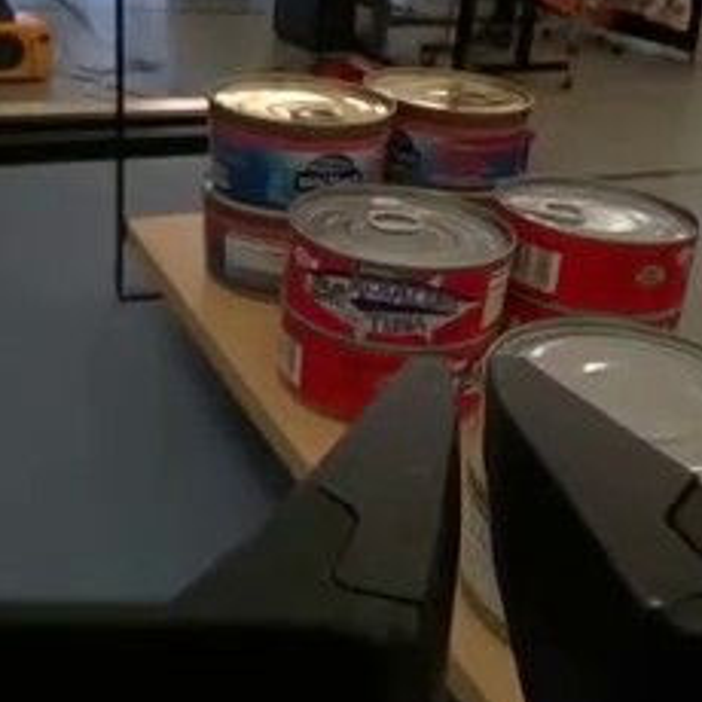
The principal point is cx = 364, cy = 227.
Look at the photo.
Q1. How many centimetres is the gold lid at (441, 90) from the camera along each axis? The axes are x right, y down, z forward; give signed x, y, z.
A1. 3.6, -7.1, 50.1

